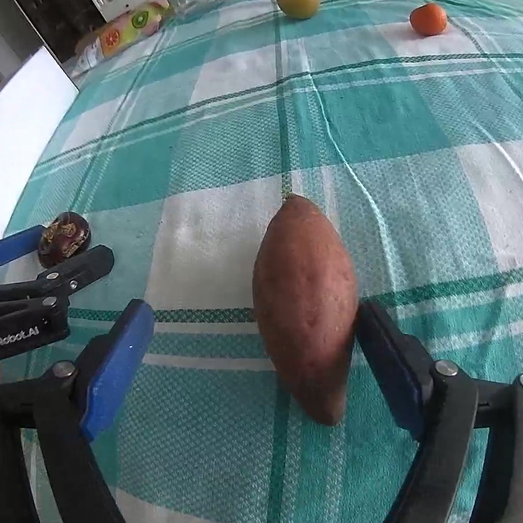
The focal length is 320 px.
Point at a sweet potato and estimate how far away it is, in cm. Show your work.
Location: (304, 273)
Edges: (254, 310), (356, 310)
Apparent span = 356 - 254 = 102 px
Physical span ≈ 3.5 cm
Distance from the camera = focal length * physical span / apparent span = 320 * 3.5 / 102 = 11.0 cm
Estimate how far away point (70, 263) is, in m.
0.153
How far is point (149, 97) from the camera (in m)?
0.295
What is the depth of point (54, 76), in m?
0.356
